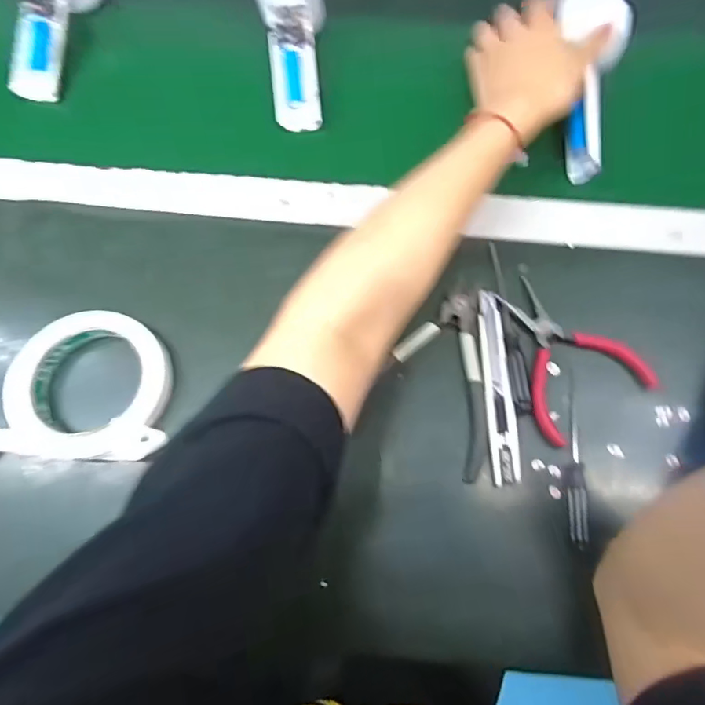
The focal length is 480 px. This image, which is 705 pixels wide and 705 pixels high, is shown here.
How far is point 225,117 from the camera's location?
3.117ft

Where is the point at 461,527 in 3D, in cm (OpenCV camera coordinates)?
(8.4, 13.2, 34.7)

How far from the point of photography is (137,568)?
0.533 ft

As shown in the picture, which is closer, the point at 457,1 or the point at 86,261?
the point at 86,261

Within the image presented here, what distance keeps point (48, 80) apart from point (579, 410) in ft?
1.733

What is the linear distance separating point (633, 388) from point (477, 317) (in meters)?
0.125

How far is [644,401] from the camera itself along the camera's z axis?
322 mm

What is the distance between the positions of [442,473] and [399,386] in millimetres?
74

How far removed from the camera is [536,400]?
32.8cm

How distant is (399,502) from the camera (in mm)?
361

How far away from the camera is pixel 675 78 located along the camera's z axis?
0.562 metres

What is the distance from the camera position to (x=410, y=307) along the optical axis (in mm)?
301

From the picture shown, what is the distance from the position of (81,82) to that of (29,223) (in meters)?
0.520

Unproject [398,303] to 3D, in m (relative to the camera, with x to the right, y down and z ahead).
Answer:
(0.030, -0.028, 0.286)

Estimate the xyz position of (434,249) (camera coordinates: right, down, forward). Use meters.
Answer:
(0.055, -0.065, 0.309)

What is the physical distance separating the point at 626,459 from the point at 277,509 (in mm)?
250

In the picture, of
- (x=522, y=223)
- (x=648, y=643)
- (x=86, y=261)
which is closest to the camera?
(x=648, y=643)

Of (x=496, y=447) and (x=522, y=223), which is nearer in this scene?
(x=496, y=447)

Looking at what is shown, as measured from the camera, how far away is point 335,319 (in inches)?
9.83

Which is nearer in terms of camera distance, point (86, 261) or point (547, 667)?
point (547, 667)

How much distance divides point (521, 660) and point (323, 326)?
0.268 metres

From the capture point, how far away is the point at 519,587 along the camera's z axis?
0.322 m

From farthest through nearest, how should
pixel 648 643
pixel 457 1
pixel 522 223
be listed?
1. pixel 457 1
2. pixel 522 223
3. pixel 648 643
